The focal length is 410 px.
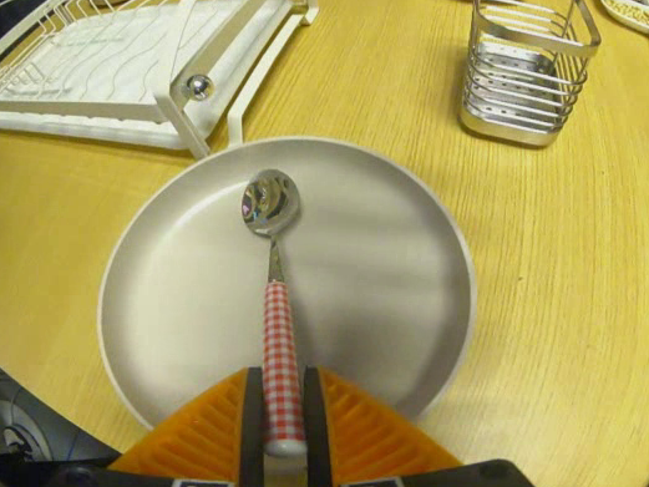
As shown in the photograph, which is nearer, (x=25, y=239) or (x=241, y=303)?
(x=241, y=303)

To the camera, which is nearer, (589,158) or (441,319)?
(441,319)

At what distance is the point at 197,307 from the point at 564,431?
20.5cm

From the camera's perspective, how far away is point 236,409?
0.379 feet

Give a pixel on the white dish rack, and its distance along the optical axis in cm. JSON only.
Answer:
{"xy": [128, 59], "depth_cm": 34.4}

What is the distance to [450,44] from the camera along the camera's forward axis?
0.292 metres

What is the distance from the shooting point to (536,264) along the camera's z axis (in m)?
0.194

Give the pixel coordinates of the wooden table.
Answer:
[639, 270]

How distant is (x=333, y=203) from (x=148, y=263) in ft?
0.374

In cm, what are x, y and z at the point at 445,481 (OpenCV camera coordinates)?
(2.7, 5.8, 7.0)

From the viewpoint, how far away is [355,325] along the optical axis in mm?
197

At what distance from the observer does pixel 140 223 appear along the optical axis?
0.712 ft

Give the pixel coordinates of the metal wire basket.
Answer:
[525,59]

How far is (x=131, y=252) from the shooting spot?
0.214 metres

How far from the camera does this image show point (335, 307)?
204mm

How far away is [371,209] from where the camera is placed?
0.718 ft

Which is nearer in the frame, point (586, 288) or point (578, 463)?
point (578, 463)

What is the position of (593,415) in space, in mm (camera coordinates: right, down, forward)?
(133, 98, 149)

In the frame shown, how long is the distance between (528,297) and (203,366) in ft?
0.556

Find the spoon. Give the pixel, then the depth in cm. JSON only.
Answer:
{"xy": [278, 333], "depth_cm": 16.0}

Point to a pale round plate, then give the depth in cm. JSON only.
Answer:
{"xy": [178, 295], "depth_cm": 21.6}

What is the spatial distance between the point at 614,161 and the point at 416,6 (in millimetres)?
255
